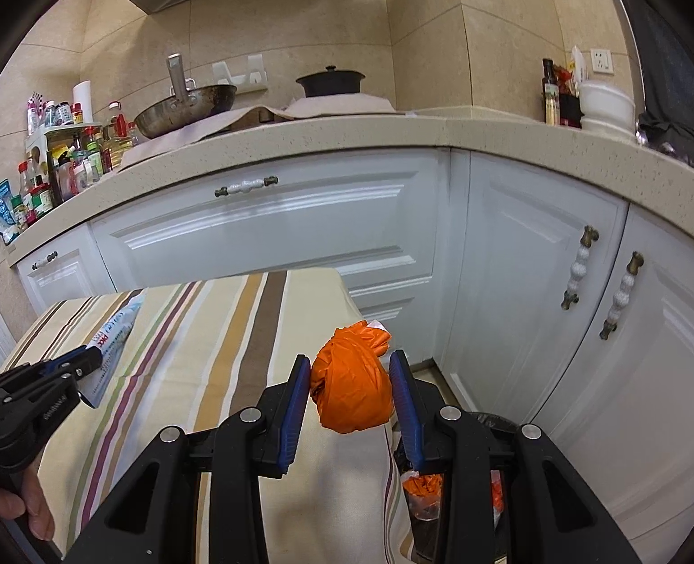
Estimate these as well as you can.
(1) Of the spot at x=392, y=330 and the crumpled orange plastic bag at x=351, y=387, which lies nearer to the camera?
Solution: The crumpled orange plastic bag at x=351, y=387
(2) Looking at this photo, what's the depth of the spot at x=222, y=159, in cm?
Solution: 41.7 cm
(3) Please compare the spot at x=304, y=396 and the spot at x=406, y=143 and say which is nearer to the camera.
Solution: The spot at x=304, y=396
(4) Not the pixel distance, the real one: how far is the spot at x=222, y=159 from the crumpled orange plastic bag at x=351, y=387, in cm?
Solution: 45.9 cm
